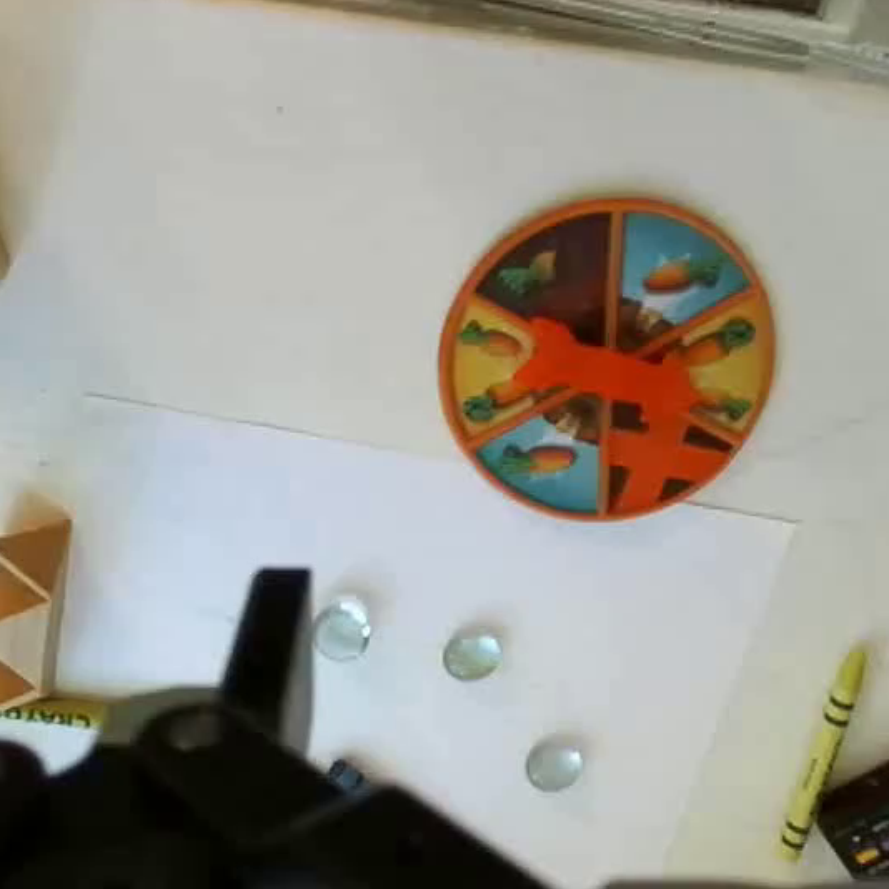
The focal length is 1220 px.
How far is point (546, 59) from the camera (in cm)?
31.2
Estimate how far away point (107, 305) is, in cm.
33.5
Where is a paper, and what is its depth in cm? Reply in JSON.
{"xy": [621, 606], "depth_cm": 38.2}
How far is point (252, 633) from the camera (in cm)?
13.6
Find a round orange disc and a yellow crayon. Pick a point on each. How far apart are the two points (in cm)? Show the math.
Round orange disc: at (606, 340), depth ~ 34.3 cm
Yellow crayon: at (843, 693), depth ~ 39.2 cm
Difference in the image plane ~ 13.6 cm
Depth difference = 39.2 - 34.3 = 4.9 cm
Distance = sqrt(difference in the image plane**2 + depth difference**2) = sqrt(13.6**2 + 4.9**2) = 14.5 cm
